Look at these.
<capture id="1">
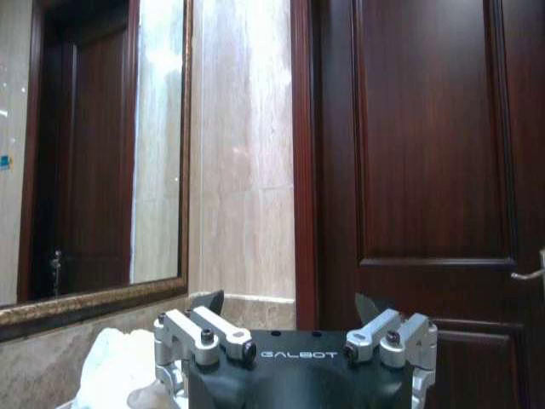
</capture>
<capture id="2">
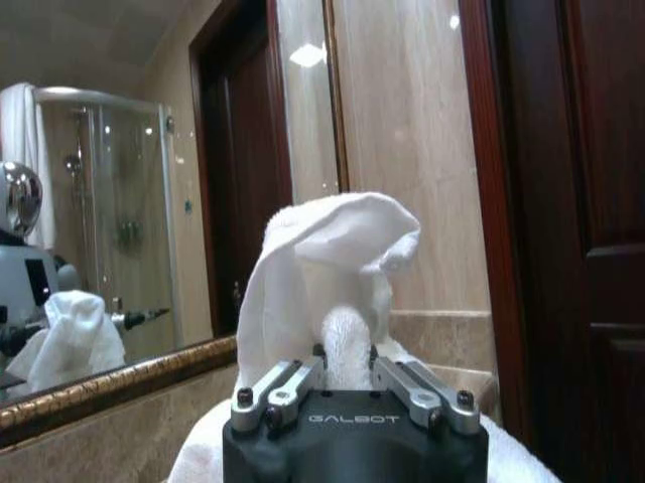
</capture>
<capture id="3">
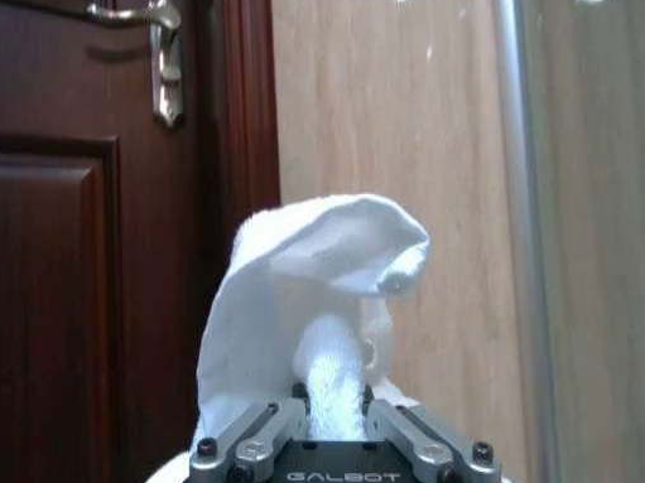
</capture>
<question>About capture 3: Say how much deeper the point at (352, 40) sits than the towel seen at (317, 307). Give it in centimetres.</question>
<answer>The point at (352, 40) sits deeper in the scene than the towel seen at (317, 307), by 47.0 centimetres.</answer>
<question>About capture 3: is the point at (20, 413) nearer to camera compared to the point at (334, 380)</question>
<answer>no</answer>
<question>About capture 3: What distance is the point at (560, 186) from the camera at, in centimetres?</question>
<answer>The point at (560, 186) sits 89.7 centimetres from the camera.</answer>
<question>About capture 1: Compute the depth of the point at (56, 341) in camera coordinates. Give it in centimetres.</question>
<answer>Measured from the camera, the point at (56, 341) is 58.9 centimetres away.</answer>
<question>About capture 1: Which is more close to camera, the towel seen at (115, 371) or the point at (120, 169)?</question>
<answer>Measured from the camera, the closer of the towel seen at (115, 371) and the point at (120, 169) is the towel seen at (115, 371).</answer>
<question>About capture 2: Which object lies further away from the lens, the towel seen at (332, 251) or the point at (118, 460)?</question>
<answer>Of the towel seen at (332, 251) and the point at (118, 460), the more remote from the camera is the point at (118, 460).</answer>
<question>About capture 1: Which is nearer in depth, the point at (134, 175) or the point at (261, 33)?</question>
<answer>Between the point at (134, 175) and the point at (261, 33), the lens is nearest to the point at (261, 33).</answer>
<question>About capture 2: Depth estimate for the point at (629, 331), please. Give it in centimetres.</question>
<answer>Measured from the camera, the point at (629, 331) is 74.1 centimetres away.</answer>
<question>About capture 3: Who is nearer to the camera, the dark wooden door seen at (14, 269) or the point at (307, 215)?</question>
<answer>Between the dark wooden door seen at (14, 269) and the point at (307, 215), the lens is nearest to the point at (307, 215).</answer>
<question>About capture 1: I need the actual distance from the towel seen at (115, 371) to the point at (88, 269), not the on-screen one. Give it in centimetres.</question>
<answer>The distance of the towel seen at (115, 371) from the point at (88, 269) is about 103.2 centimetres.</answer>
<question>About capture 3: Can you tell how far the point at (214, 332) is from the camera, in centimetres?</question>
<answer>The image puts the point at (214, 332) at a depth of 20.2 centimetres.</answer>
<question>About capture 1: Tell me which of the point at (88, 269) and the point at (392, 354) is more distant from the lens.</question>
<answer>Of the point at (88, 269) and the point at (392, 354), the more distant from the viewpoint is the point at (88, 269).</answer>
